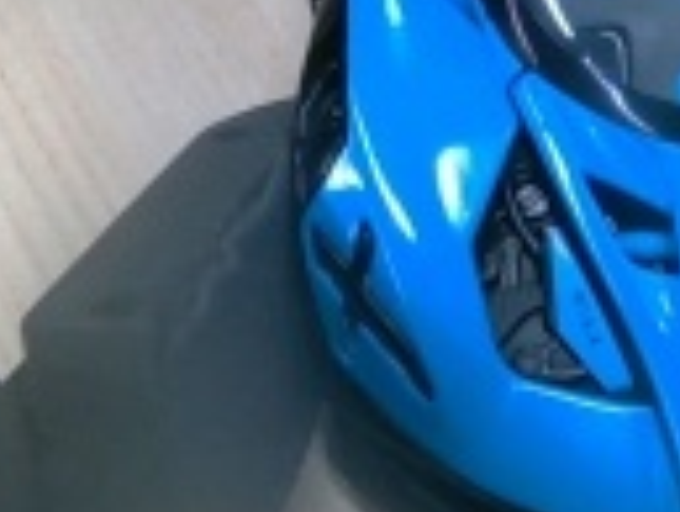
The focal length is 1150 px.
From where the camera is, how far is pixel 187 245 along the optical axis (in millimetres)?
75

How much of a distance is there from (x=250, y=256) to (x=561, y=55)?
25mm

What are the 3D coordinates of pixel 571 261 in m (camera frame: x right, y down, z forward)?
(0.015, 0.000, 0.076)

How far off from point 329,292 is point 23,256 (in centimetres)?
5.1

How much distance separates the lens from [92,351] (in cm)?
6.7

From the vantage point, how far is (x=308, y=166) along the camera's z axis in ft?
0.266

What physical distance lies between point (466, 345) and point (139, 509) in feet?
0.069

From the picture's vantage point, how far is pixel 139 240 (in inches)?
2.98

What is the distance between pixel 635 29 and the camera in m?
0.077

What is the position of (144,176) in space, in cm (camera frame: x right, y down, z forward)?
(-1.9, -0.8, 12.2)

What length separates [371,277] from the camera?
7.7 cm

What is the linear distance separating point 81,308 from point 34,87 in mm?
66

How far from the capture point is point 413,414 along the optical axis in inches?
3.04

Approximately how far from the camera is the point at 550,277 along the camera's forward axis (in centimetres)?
7.6

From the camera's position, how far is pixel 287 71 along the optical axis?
12.3cm

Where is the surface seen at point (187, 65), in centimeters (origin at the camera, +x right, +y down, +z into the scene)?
(-1.5, -2.0, 12.6)
